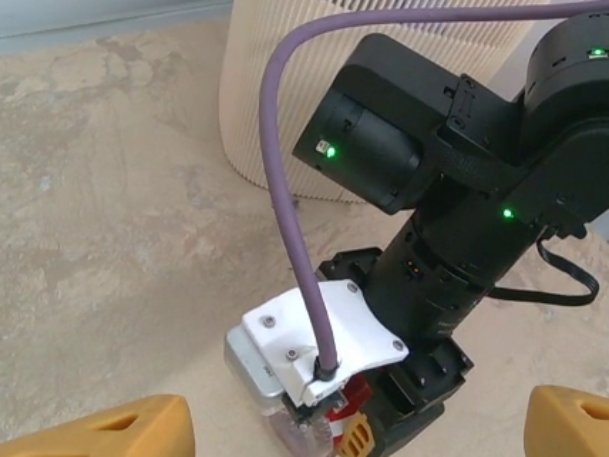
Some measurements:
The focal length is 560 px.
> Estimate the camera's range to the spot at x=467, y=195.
24.3 cm
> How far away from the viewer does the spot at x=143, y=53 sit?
58.8 cm
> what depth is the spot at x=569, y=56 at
20.3 cm
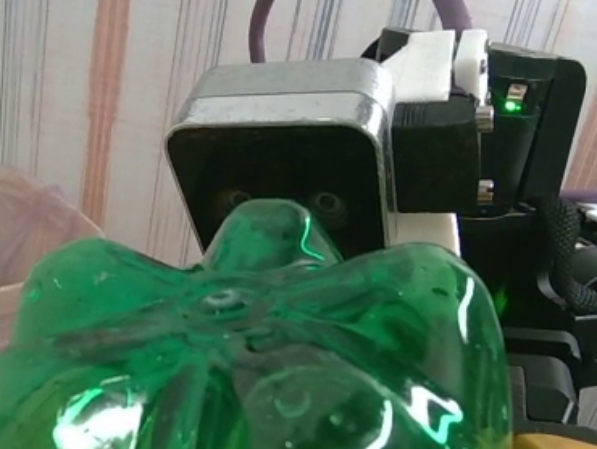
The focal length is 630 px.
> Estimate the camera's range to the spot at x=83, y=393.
6.3 cm
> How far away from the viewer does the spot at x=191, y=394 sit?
6.3 cm
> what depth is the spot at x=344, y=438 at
6.0 cm
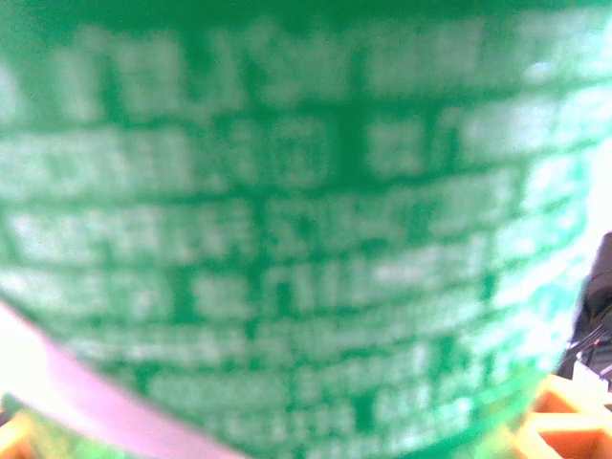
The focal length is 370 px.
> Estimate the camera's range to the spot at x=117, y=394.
5.0 cm
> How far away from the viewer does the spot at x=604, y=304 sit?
34.1 cm
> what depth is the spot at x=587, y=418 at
5.8 cm
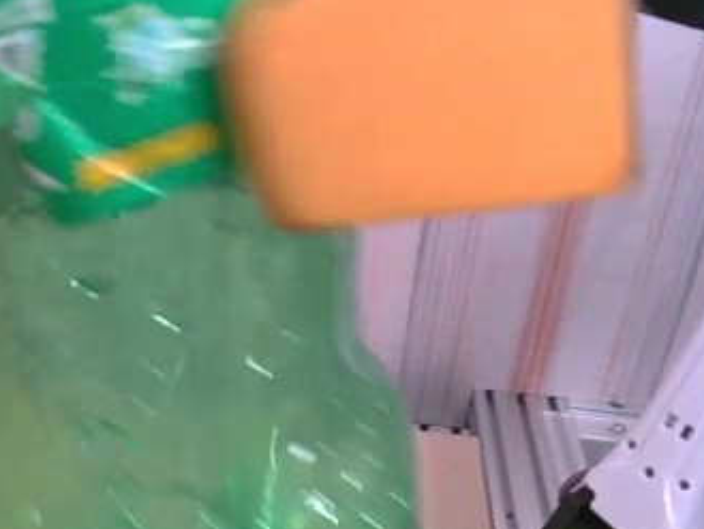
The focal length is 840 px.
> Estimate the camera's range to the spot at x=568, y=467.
73.5 cm
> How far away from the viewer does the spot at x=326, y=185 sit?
6.1 cm
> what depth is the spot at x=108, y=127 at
6.2 cm
